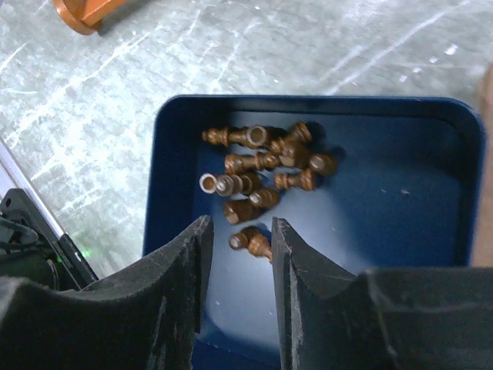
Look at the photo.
If the hand keeps moving straight where it points, how far until the fingertips are level with the blue box near (400, 231)?
1: 69 mm
2: 46 mm
3: 30 mm
Answer:
3
Do we move right or left to line up with the blue box near (400, 231)?
1: left
2: right
Answer:
2
